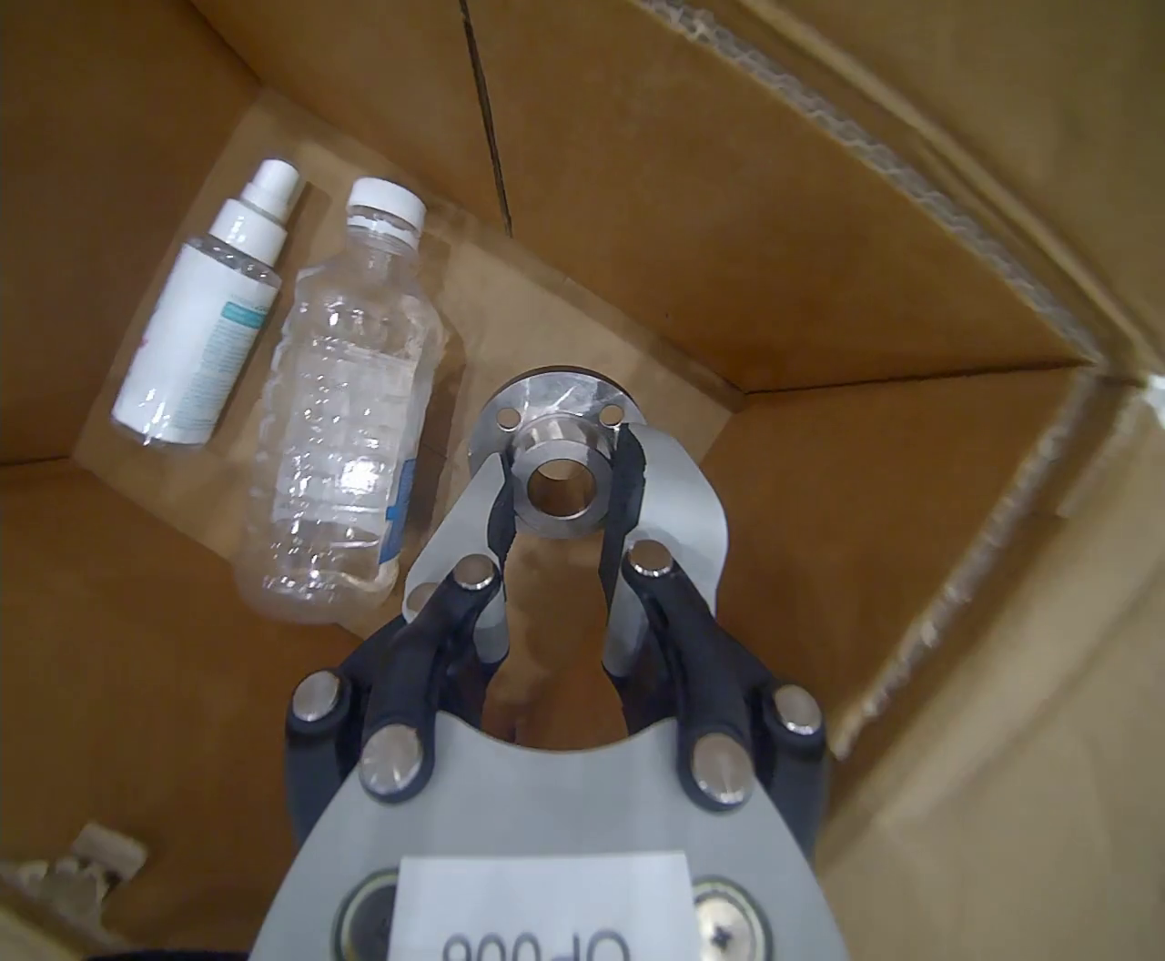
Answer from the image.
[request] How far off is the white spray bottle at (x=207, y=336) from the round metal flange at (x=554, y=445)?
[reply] 16.9 cm
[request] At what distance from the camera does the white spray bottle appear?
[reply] 18.3 cm
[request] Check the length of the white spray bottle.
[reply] 13.5 cm
